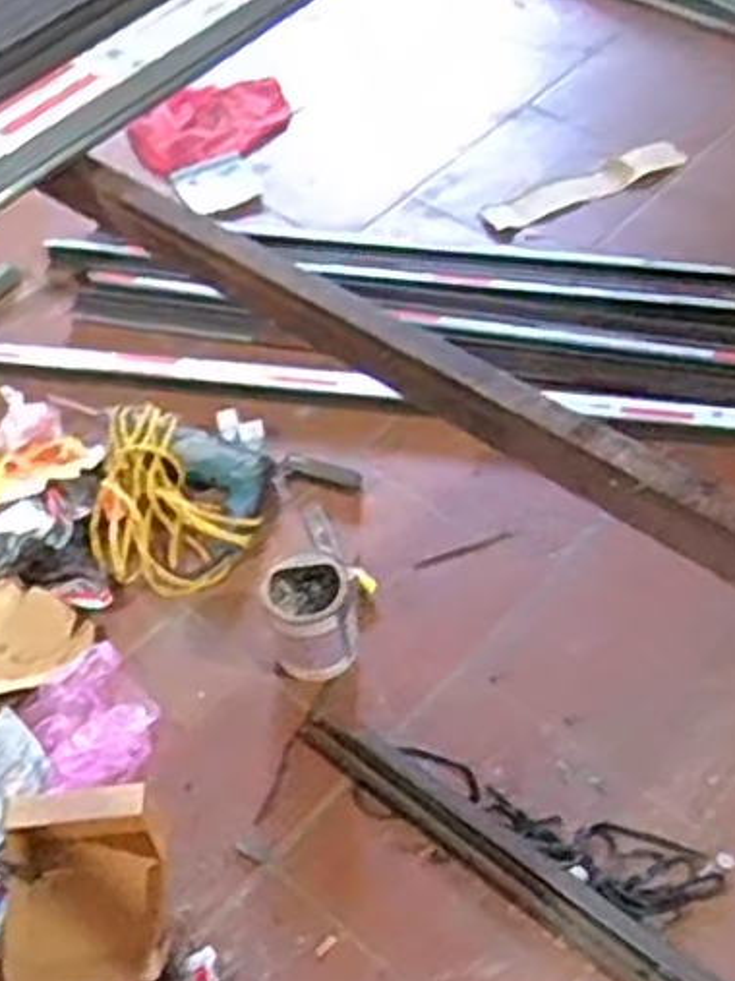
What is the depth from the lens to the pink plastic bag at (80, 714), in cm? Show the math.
Opposite edges: (47, 784), (156, 704)
Actual span across the view ≈ 19.7 cm
Apparent span = √((156 − 47)² + (784 − 704)²) = 135 px
Focal length ≈ 1180 px
Distance from the camera = focal length × actual span ÷ apparent span = 1180 × 19.7 ÷ 135 = 172.2 cm
